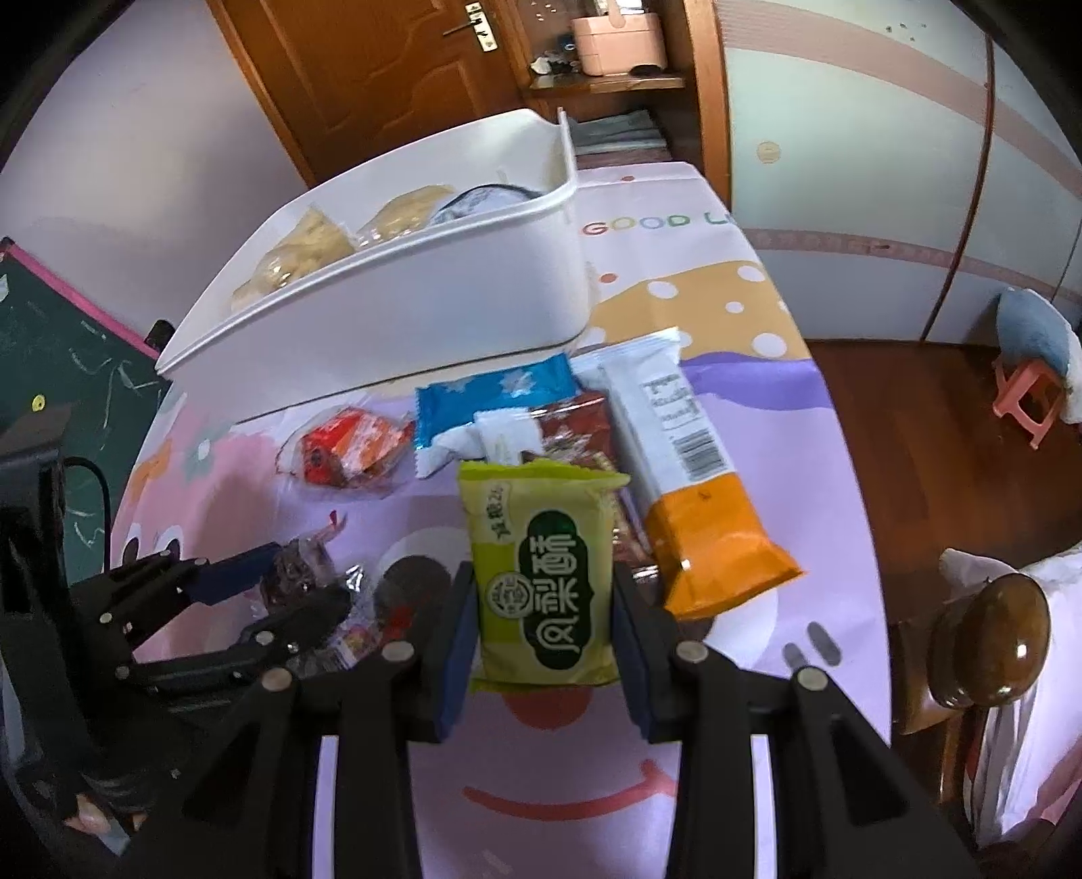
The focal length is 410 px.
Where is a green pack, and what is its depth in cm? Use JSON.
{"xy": [539, 517], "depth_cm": 10.5}
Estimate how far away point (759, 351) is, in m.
0.18
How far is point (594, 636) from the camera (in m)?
0.10
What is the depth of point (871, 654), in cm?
10.5
